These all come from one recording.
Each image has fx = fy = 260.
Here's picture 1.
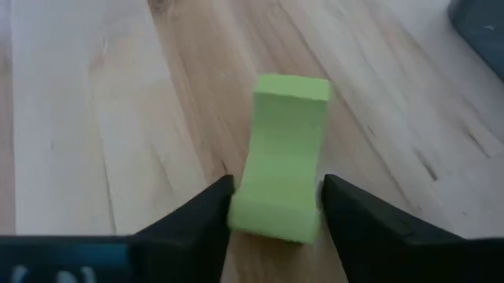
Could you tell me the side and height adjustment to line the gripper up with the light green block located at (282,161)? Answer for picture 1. right 0.0 in / up 0.5 in
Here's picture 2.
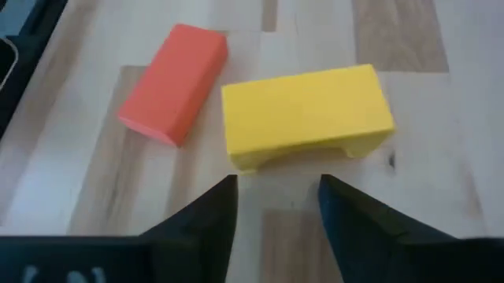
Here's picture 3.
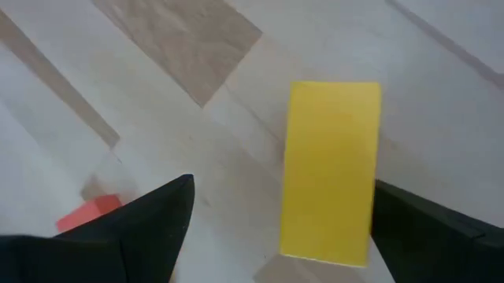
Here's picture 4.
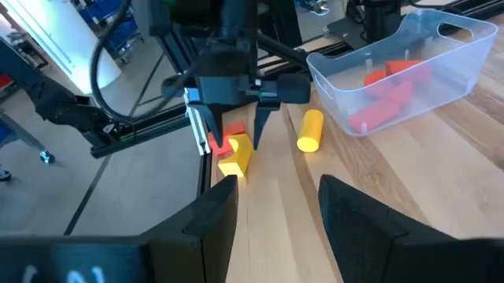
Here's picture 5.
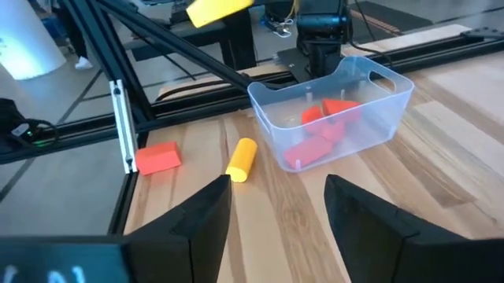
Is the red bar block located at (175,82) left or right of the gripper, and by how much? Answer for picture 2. left 1.9 in
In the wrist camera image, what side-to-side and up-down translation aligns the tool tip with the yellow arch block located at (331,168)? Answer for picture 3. right 0.6 in / up 0.7 in
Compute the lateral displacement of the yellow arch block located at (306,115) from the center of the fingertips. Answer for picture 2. right 0.3 in
